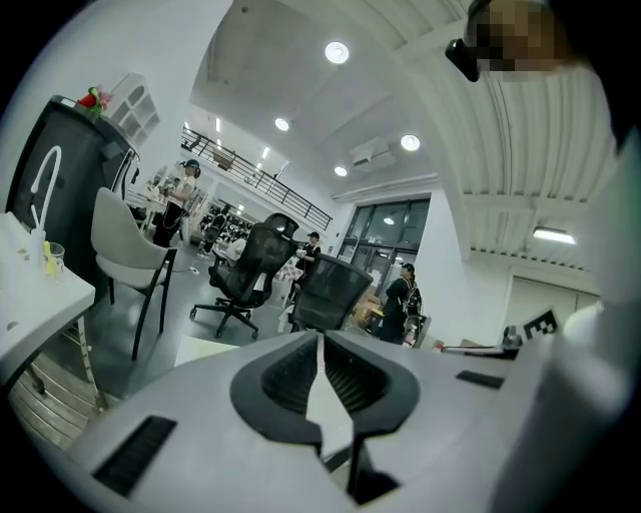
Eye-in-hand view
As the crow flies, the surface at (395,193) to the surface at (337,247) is 3.15 m.
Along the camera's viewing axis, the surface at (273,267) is 1.33 m out.
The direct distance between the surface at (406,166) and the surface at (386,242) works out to 2.88 m.
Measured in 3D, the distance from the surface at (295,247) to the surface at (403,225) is 4.63 m.
